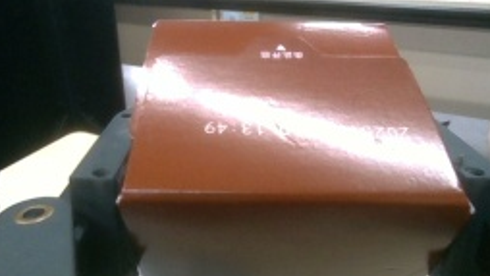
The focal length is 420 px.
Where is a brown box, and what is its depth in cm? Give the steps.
Pixel: (286, 134)
Edge pixels: (124, 177), (458, 177)
Size in the image = 458 − 124 = 334 px
Actual size ≈ 5.5 cm
Distance = focal length × actual size ÷ size in the image = 420 × 5.5 ÷ 334 = 6.9 cm
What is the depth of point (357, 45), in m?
0.095
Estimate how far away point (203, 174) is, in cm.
6.9
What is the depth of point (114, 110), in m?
1.623
